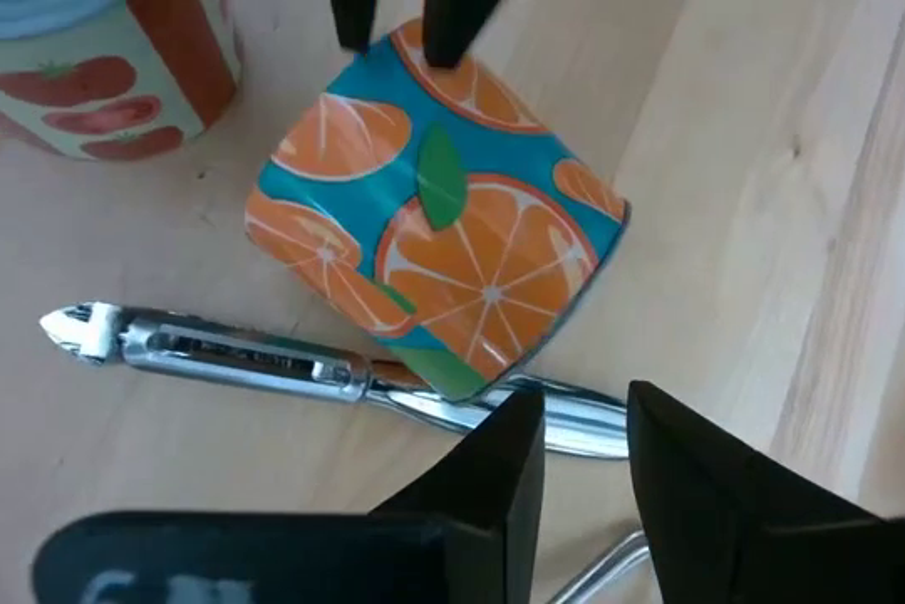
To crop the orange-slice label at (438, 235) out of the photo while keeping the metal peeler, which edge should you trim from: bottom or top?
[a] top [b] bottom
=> [a] top
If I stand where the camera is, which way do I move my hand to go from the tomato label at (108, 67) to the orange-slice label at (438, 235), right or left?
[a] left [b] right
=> [b] right
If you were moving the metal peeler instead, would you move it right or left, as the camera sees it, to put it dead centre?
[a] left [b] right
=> [b] right
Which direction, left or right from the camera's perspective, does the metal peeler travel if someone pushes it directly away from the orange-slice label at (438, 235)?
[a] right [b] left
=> [b] left
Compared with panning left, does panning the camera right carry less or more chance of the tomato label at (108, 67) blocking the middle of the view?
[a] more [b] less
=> [b] less
